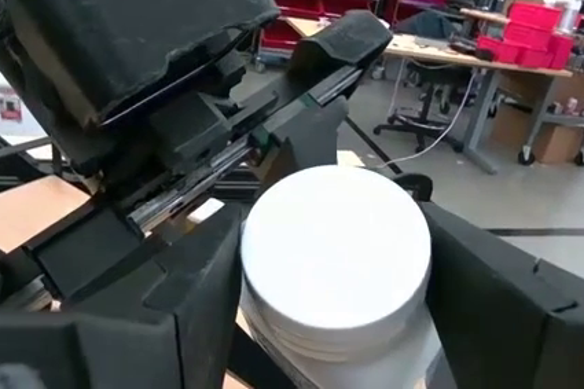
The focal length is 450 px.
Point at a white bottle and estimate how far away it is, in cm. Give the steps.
Position in the image: (334, 232)
Opposite edges: (245, 277), (428, 277)
Size in the image = 428 - 245 = 183 px
Physical size ≈ 3.3 cm
Depth = focal length * physical size / size in the image = 450 * 3.3 / 183 = 8.1 cm
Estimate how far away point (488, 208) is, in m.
2.47
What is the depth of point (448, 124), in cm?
323.0
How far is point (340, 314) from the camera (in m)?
0.08
